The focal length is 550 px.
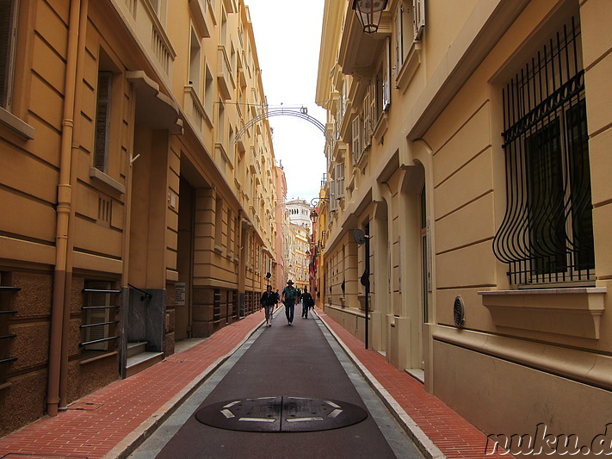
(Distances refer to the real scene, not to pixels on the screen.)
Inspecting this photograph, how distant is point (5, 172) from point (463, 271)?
5195mm

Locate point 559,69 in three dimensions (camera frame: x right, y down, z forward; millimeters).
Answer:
(2204, -1395, 4799)

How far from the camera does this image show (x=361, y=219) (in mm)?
17504

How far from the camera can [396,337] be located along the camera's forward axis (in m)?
10.4

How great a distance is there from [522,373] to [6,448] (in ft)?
15.6

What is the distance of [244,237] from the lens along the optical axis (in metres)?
26.9

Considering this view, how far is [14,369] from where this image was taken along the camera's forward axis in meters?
5.62

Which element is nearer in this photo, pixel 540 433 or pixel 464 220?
pixel 540 433

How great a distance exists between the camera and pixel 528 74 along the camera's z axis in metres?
5.28

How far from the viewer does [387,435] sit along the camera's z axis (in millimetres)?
5998

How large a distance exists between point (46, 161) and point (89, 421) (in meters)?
3.00

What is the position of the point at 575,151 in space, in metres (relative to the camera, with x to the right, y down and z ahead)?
(2.24, -0.64, 4.58)

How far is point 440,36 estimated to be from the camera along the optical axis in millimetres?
7672

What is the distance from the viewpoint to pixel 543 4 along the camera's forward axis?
186 inches

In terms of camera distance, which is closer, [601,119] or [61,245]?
[601,119]

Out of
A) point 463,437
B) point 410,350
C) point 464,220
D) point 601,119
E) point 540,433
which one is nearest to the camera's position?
point 601,119

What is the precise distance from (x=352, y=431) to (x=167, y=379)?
395cm

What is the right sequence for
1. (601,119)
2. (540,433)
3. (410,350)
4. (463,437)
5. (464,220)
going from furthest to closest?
(410,350) → (464,220) → (463,437) → (540,433) → (601,119)

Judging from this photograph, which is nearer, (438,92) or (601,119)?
(601,119)

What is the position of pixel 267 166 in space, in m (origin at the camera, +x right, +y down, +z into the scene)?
(-3.05, -4.93, 42.83)

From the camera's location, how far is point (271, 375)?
9.90m

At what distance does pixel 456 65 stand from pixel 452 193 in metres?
1.61

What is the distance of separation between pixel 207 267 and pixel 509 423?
1212cm
